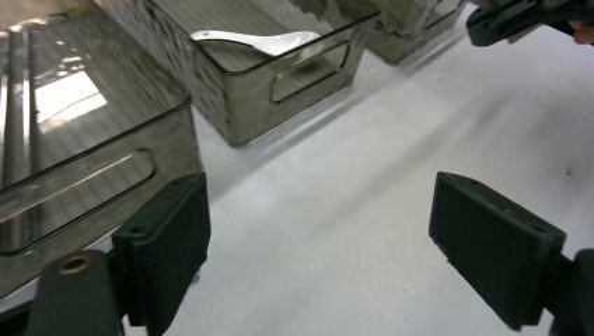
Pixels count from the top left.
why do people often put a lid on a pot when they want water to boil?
a lid keeps the heat in, so the water boils faster.

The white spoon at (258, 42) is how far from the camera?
30.6cm

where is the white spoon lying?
in a see-through grey bin

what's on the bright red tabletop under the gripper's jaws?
the tabletop is actually a pale white or grey, and the area between the jaws looks empty.

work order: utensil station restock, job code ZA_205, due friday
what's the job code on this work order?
ZA_205

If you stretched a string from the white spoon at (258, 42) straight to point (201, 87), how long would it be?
10.5cm

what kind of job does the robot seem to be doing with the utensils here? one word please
sorting

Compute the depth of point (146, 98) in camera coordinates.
24.8cm

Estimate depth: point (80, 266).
6.1cm

